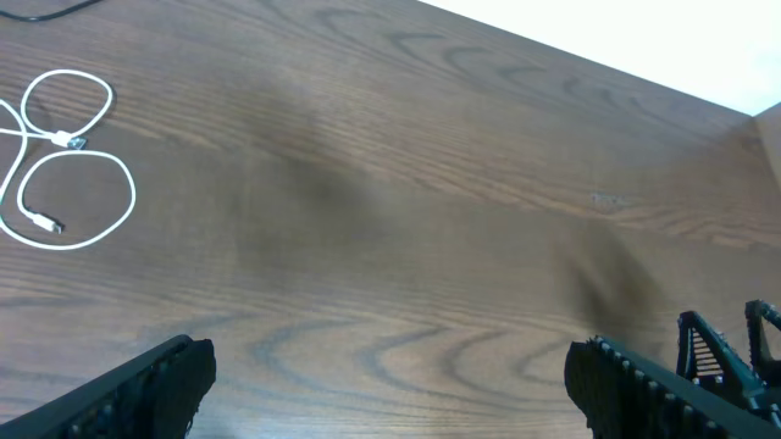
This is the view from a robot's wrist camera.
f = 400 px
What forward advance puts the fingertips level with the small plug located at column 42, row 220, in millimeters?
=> 258 mm
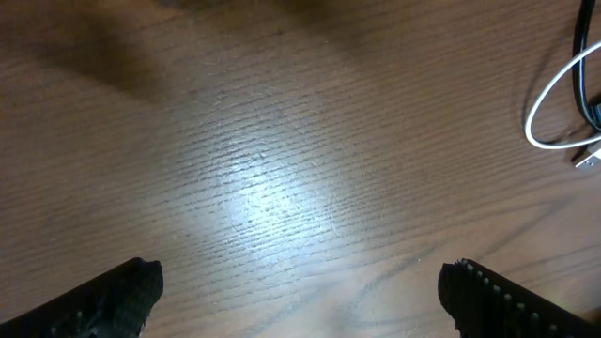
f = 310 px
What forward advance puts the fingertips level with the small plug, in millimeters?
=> 125 mm
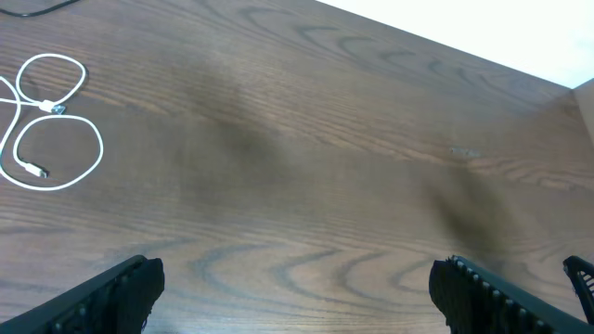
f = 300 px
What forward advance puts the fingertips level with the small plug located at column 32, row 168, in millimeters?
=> 258 mm
